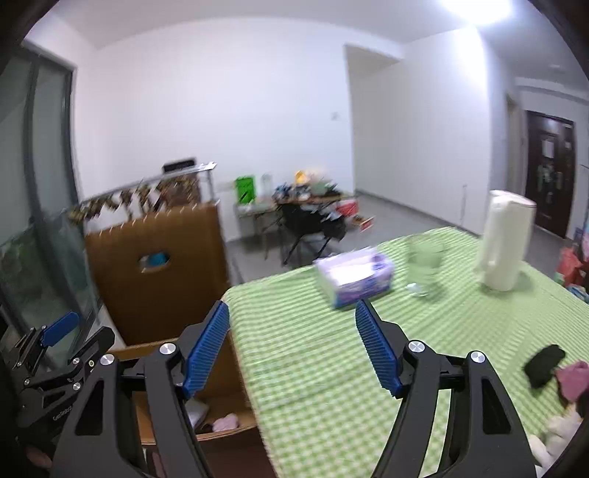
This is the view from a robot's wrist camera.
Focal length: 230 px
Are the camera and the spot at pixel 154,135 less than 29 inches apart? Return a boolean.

False

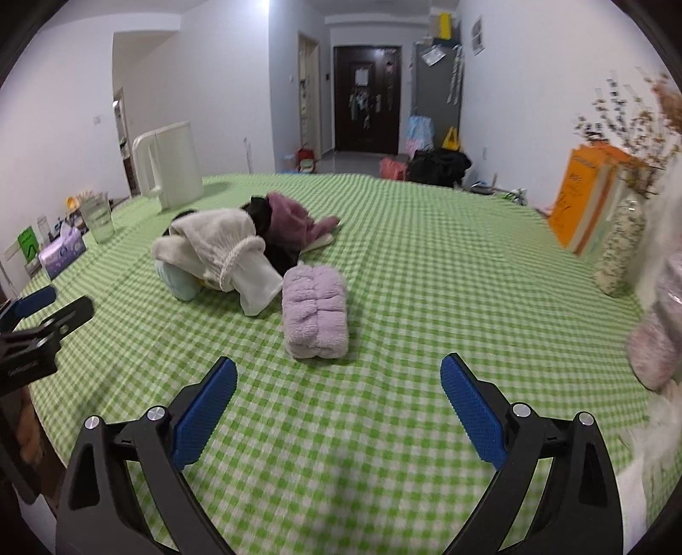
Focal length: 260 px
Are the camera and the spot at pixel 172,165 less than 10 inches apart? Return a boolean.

False

